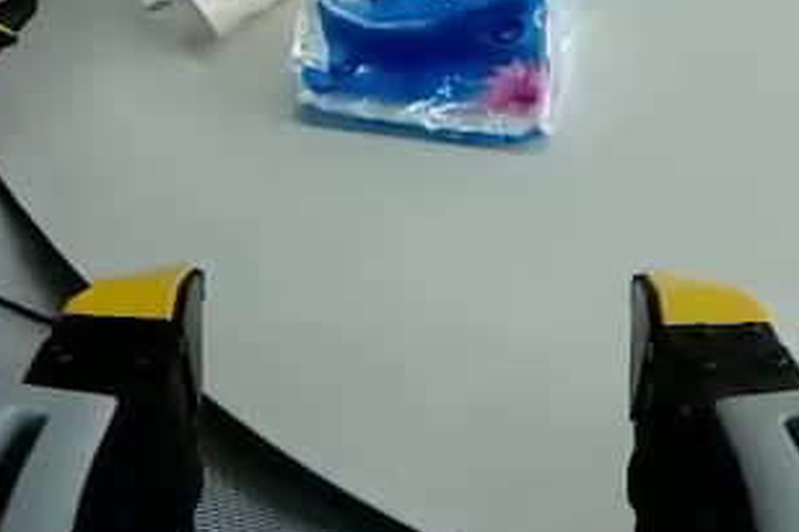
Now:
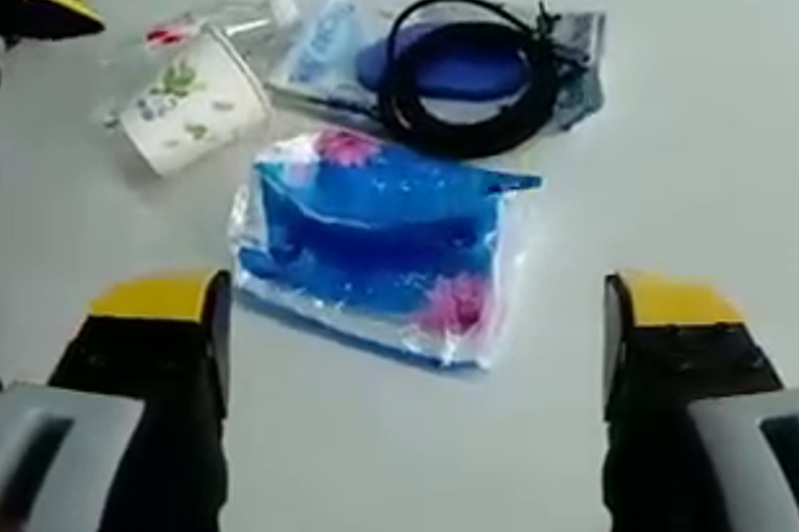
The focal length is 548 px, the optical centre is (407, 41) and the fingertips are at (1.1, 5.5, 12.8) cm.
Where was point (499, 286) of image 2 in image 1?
[551, 64]
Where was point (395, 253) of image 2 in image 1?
[448, 53]
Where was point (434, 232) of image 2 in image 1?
[485, 20]
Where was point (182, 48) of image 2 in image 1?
out of view
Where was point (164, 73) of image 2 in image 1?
out of view
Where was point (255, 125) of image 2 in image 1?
out of view
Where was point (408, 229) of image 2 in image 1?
[462, 19]
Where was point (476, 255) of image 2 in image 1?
[524, 44]
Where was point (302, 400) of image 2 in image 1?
[362, 190]
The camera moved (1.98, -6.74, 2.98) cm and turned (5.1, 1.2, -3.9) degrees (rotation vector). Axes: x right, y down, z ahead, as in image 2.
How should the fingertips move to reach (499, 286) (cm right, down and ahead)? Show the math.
Match in image 1: (551, 64)
Lens distortion: too large to triangulate
Depth ≈ 21.8 cm
Right of the camera ≈ 4.0 cm
Down from the camera ≈ 10.6 cm
Offset = (right, down, depth) - fingertips = (4.0, 10.6, 21.8) - (1.1, 5.5, 12.8) = (2.9, 5.1, 9.0) cm
Would closing now pinch that exact spot? no
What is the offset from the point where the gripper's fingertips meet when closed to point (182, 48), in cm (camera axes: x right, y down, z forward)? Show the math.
Match in image 1: out of view, so can't triangulate
Depth ≈ 32.8 cm
Right of the camera ≈ -14.3 cm
Down from the camera ≈ 0.4 cm
Offset = (right, down, depth) - fingertips = (-14.3, 0.4, 32.8) - (1.1, 5.5, 12.8) = (-15.4, -5.1, 20.0) cm
Would closing now pinch that exact spot? no
